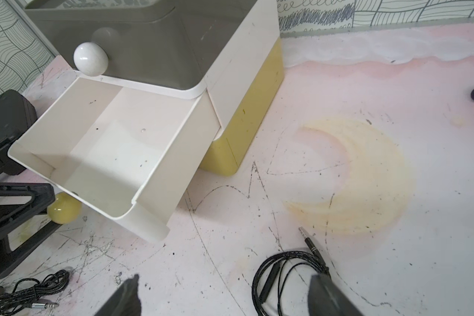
* **the yellowish knob distance from fingertips:** 20.5 centimetres
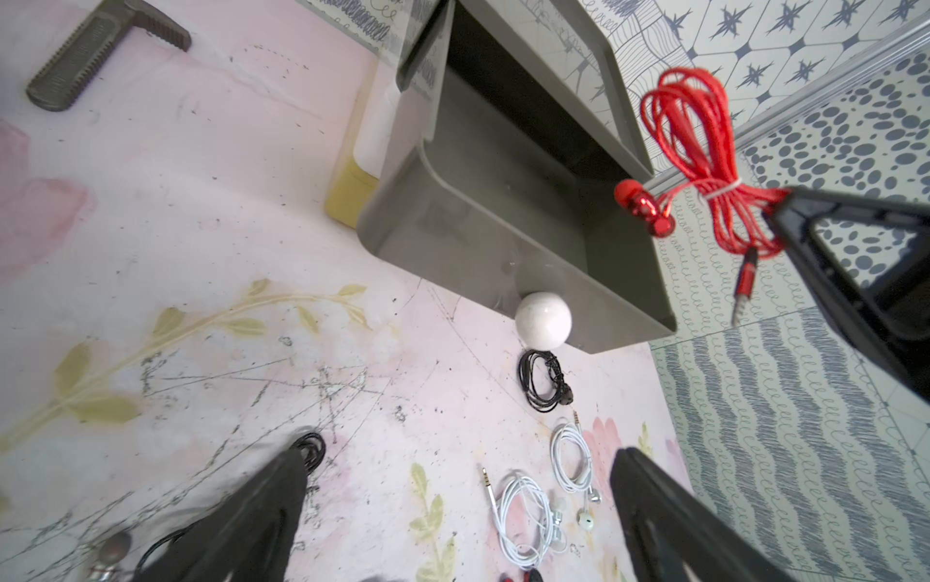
* **the white knob seen at column 544, row 316 distance from fingertips:** 8.8 centimetres
